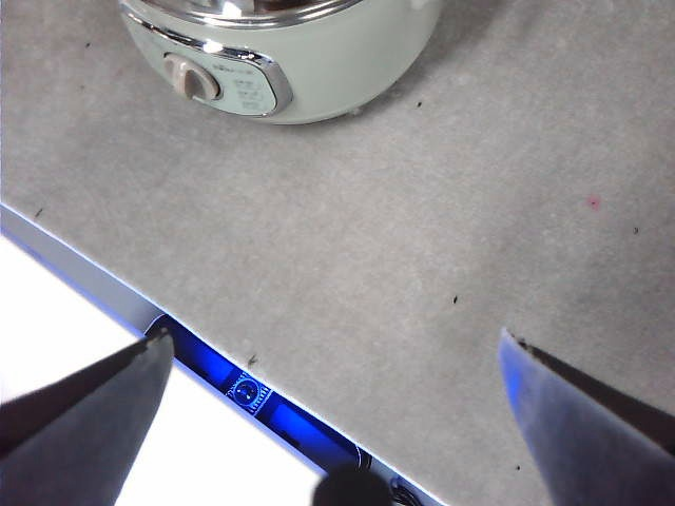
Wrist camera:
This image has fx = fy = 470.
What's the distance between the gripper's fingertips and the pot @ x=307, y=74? 24.5 centimeters
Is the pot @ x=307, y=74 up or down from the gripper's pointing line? up
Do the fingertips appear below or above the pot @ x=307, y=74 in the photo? below
